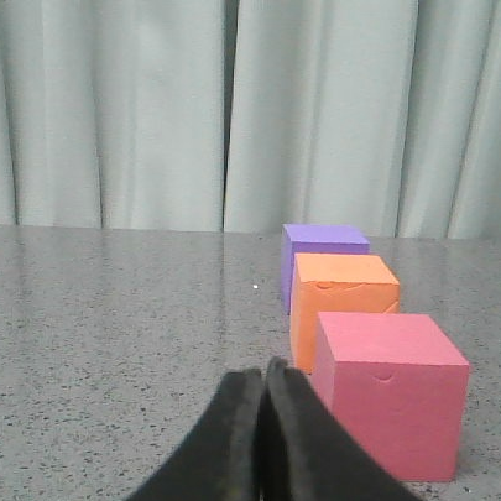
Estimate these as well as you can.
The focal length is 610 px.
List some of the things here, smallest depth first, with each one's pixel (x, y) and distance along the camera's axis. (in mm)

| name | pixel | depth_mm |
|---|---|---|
| pink block | [397, 384] | 265 |
| orange block | [322, 282] | 363 |
| purple block | [297, 238] | 472 |

